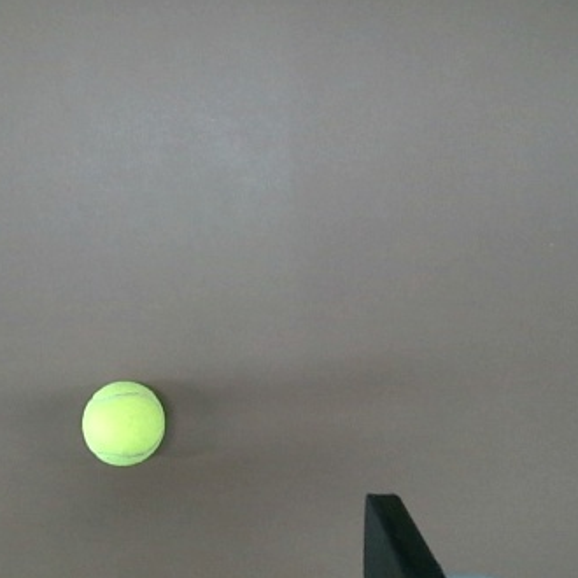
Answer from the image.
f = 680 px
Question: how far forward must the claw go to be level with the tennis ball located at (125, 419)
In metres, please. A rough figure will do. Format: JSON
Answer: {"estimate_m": 0.35}

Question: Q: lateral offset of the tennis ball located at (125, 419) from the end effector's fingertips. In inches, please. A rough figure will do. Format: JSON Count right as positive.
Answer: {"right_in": -2}

